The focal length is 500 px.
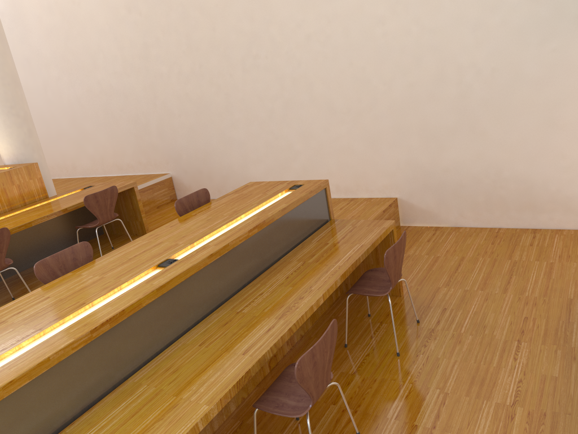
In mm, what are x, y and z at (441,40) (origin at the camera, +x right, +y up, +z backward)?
(1363, 1570, -4470)

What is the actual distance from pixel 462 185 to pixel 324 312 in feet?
6.61

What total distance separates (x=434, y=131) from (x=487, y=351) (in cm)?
241

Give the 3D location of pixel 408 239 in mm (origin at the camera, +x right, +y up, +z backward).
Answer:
(1163, -223, -4878)

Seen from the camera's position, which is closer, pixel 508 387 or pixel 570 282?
pixel 508 387

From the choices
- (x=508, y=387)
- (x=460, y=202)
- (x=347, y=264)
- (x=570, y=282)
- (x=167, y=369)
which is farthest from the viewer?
(x=460, y=202)

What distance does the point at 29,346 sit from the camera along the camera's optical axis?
6.95 ft

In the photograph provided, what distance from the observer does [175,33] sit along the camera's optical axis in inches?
234

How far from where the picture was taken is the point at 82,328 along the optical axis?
2.14 meters

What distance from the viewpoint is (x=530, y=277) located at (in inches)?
148

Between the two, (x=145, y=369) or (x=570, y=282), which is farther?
(x=570, y=282)

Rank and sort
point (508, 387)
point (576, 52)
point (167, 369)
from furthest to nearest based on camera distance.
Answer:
point (576, 52)
point (508, 387)
point (167, 369)

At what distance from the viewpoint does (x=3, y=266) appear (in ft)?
12.8

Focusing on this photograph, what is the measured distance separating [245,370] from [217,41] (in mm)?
4433

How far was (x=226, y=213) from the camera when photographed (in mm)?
3488

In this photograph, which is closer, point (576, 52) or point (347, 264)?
point (347, 264)

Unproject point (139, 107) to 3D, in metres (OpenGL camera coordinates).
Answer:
(-1.99, 1.46, -6.66)

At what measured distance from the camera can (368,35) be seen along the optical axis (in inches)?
188

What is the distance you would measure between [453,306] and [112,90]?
5381 mm

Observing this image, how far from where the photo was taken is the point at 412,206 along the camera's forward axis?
5.15 meters

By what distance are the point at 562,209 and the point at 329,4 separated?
9.48 ft

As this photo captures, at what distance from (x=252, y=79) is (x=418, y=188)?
220 cm

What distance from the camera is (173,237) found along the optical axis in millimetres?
3159
